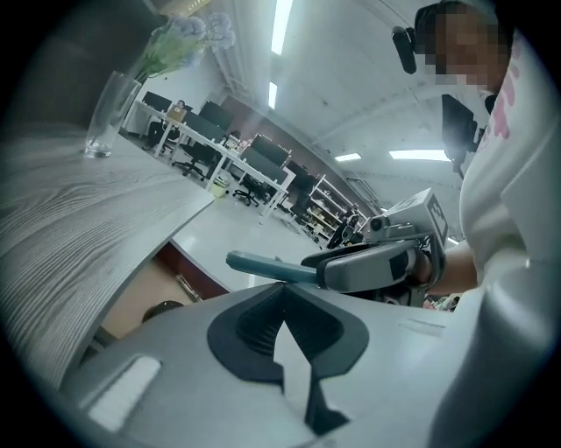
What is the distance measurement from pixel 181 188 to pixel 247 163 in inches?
77.98

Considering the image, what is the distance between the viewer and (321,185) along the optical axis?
458.8cm

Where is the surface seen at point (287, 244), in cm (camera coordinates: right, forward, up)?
(10.9, 241.7, -45.4)

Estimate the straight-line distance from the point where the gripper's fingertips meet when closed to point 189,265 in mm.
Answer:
224

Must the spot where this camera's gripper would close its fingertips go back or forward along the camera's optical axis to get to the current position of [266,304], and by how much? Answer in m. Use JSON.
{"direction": "back", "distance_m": 0.027}

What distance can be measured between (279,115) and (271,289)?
5.077 m

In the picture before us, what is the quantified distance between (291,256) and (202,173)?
7.835ft

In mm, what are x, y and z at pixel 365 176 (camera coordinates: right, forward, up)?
(2836, 3982, 1503)

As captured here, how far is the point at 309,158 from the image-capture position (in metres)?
4.413

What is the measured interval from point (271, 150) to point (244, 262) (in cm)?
224.0

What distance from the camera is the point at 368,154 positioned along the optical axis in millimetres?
2919

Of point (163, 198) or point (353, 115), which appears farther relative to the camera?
point (353, 115)

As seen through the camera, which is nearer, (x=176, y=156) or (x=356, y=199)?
(x=176, y=156)

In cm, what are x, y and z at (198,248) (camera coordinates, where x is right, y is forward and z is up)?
(-73.2, 103.8, -24.6)

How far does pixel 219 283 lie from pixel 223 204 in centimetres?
206.3

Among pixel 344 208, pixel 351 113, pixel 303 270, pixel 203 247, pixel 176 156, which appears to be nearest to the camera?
pixel 303 270

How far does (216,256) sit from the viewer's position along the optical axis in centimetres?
110.3

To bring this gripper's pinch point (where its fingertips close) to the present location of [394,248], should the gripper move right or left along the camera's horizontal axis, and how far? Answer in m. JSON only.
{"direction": "right", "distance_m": 0.080}

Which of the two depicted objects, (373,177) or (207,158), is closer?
(207,158)

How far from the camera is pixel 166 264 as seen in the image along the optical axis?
207 millimetres

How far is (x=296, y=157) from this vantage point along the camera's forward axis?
170.95 inches

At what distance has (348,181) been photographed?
4.725 meters

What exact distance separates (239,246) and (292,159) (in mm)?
3845

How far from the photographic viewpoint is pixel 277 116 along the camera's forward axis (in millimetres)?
3769

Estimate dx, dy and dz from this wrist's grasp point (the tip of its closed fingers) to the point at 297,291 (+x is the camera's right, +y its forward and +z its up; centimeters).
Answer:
(0.4, -1.9, 0.0)

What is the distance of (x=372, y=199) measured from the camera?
4.535 m

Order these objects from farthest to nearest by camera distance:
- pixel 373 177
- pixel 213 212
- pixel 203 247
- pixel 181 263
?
1. pixel 373 177
2. pixel 213 212
3. pixel 203 247
4. pixel 181 263
